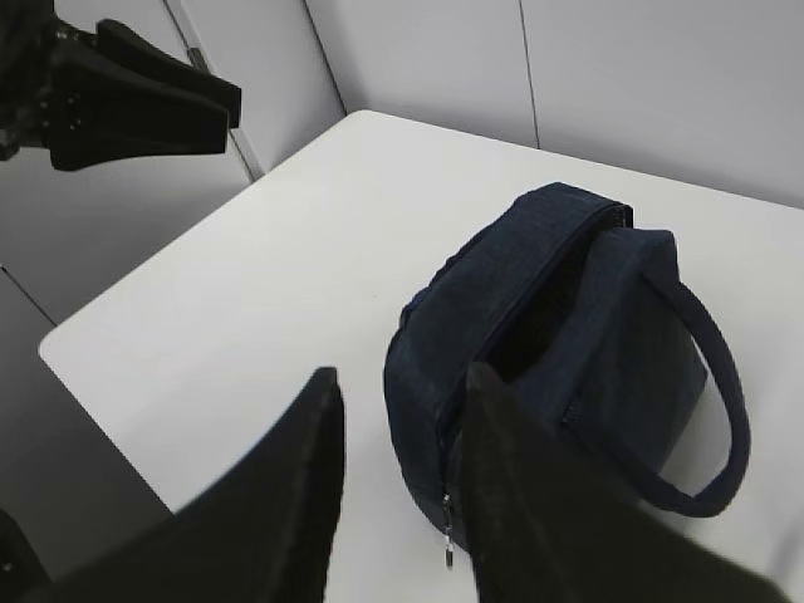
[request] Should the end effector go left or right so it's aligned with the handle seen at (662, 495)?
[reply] right
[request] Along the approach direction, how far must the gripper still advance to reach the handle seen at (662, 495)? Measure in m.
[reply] ~0.142m
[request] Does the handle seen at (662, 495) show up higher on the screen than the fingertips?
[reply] no
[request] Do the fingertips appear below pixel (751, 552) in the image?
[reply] no
